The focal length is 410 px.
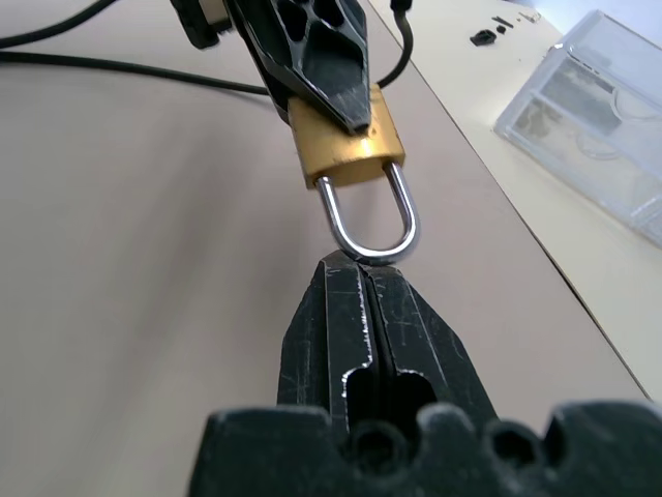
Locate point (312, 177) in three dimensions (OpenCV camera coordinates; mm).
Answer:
(-4, -18, 106)

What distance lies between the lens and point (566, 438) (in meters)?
0.046

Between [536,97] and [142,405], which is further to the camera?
[536,97]

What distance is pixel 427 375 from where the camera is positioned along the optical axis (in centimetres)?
6.1

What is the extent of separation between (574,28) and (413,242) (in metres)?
0.454

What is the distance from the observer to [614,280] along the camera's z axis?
0.299m

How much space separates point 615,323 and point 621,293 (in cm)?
3.4

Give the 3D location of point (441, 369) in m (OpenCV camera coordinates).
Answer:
(0.017, 0.019, 0.063)

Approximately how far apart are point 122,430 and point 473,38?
53.9cm

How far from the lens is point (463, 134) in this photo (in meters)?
0.355

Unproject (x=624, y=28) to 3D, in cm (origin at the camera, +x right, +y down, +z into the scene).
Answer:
(31.1, -22.9, 43.1)

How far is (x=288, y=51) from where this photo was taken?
3.84 inches

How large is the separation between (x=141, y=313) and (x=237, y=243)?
5.6cm

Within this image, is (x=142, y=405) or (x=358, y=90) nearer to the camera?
(x=358, y=90)

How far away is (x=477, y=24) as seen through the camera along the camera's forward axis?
1.797 ft

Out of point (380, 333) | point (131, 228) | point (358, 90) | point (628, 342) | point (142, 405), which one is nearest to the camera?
point (380, 333)

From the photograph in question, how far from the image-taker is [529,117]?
352 mm

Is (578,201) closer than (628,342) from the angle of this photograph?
No

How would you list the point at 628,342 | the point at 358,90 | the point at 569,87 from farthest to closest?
1. the point at 569,87
2. the point at 628,342
3. the point at 358,90

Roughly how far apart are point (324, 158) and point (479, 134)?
0.311m

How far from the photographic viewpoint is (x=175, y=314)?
173mm

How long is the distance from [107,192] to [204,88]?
10.7 cm

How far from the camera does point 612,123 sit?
324 millimetres
